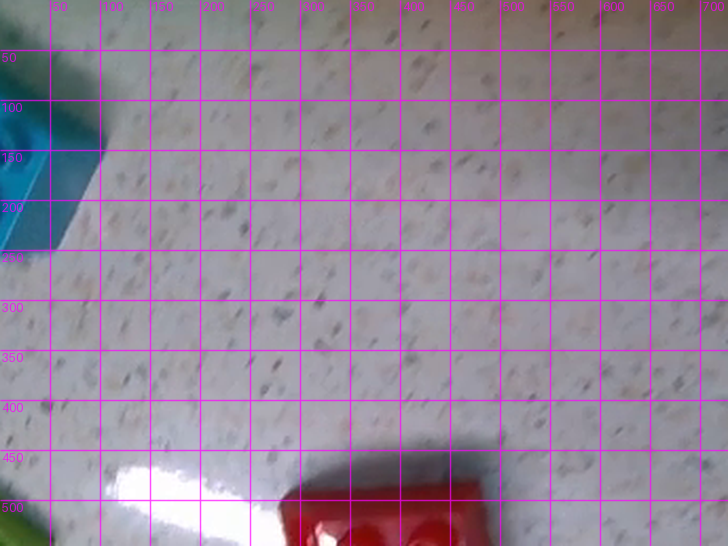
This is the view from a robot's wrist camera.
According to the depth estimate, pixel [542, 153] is 0.169 meters from the camera.
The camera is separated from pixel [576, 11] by 0.164 meters.
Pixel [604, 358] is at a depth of 0.169 meters.
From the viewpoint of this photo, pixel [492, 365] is 0.177 meters away.
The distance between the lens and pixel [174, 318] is 0.201 meters.
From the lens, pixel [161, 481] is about 0.208 meters away.
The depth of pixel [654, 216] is 0.163 meters.
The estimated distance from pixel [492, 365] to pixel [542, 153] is 0.046 meters.
